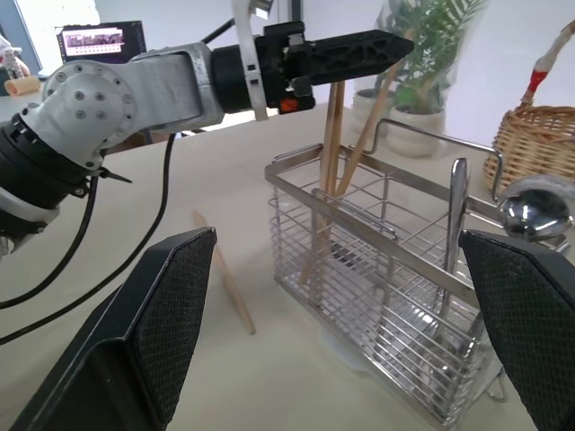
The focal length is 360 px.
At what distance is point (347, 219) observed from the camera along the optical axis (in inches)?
9.24

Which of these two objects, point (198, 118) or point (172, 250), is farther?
point (198, 118)

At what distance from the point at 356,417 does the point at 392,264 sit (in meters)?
0.12

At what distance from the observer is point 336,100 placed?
0.32 meters

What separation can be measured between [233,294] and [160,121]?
0.625 feet

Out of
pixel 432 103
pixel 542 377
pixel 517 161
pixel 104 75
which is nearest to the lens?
pixel 542 377

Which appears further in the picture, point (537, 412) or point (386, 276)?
point (386, 276)

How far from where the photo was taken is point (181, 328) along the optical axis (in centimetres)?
7.5

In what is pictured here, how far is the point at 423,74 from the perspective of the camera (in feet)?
2.00

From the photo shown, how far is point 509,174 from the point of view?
473mm

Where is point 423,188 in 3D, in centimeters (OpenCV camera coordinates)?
(10.6, -2.1, 26.8)

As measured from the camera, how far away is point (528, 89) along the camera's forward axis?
0.56 m

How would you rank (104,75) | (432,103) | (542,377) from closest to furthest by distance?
(542,377) → (104,75) → (432,103)

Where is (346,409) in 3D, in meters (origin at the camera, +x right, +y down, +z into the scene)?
(0.046, 0.144, 0.261)

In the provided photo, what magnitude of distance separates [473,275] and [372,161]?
20.6cm

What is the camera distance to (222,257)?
41.6cm

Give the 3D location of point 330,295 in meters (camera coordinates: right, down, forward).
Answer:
(0.042, 0.072, 0.319)

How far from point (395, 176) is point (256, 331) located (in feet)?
0.60

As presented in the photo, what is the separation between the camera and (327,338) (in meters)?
0.31

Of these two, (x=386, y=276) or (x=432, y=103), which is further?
(x=432, y=103)

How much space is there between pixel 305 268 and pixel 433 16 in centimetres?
49.5

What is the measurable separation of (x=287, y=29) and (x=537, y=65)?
1.731 feet

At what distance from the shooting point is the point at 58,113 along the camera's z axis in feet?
0.72
